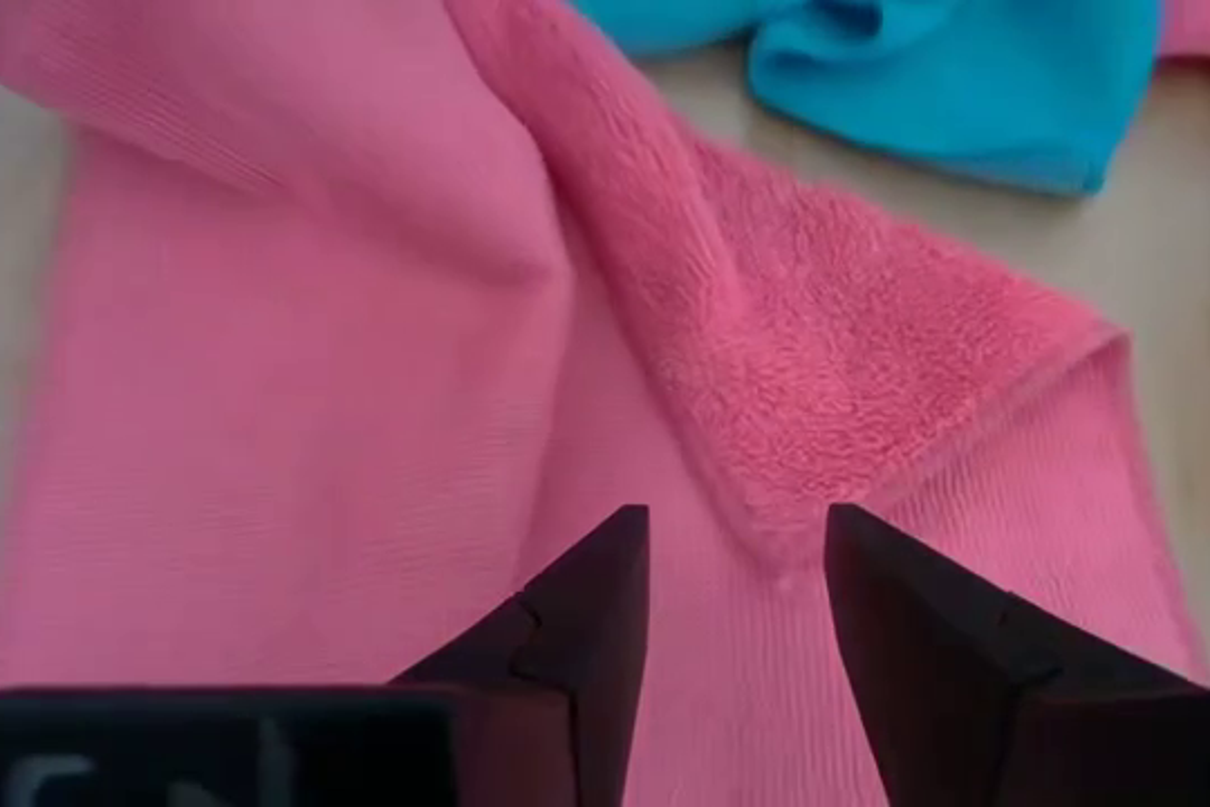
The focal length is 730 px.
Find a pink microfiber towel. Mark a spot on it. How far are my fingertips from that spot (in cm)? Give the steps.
Where the fingertips would meet: pixel (754, 530), depth ≈ 10.9 cm
Pink microfiber towel: pixel (285, 404), depth ≈ 14.4 cm
Forward = object depth − fingertip depth = 14.4 − 10.9 = 3.5 cm
Right of the fingertips ≈ -8.9 cm
Down from the fingertips ≈ -1.9 cm
Straight-line distance = √(forward² + right² + down²) = √(3.5² + (-8.9)² + (-1.9)²) = 9.8 cm
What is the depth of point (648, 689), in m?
0.136
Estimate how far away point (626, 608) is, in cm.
8.0
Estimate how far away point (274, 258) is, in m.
0.152
